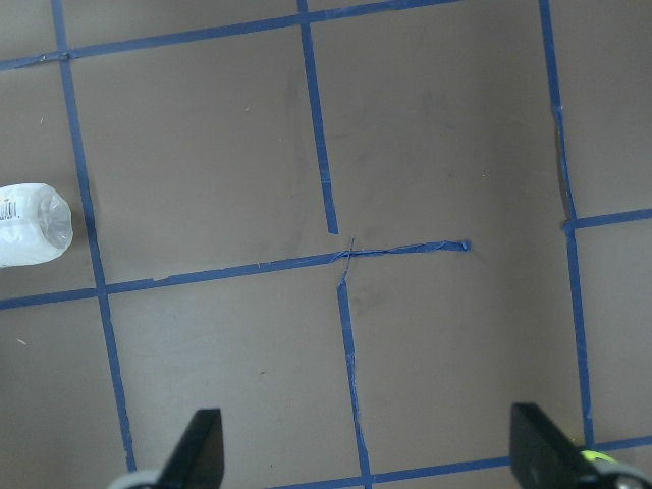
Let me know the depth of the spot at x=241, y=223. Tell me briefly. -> 47.9 cm from the camera.
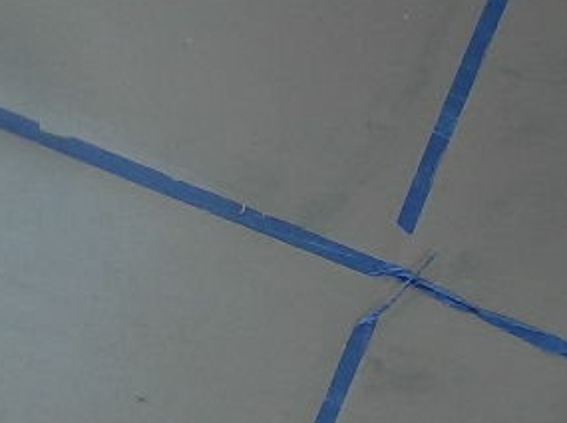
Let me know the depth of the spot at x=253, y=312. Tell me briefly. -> 48.3 cm from the camera.
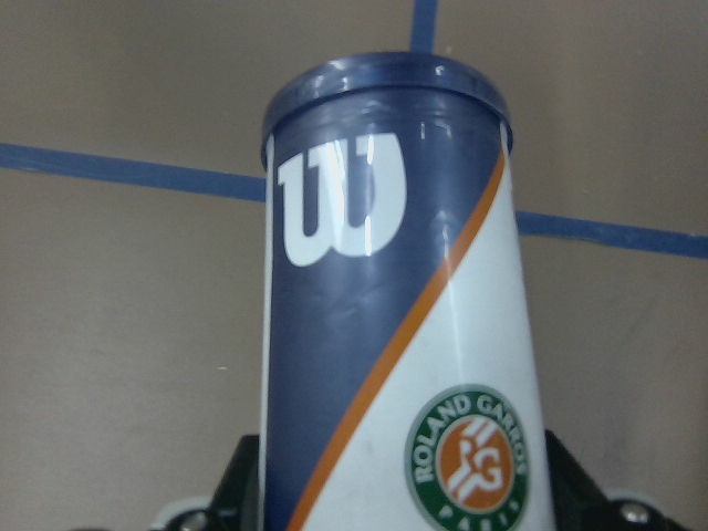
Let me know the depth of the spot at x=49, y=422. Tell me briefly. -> 22.2 cm from the camera.
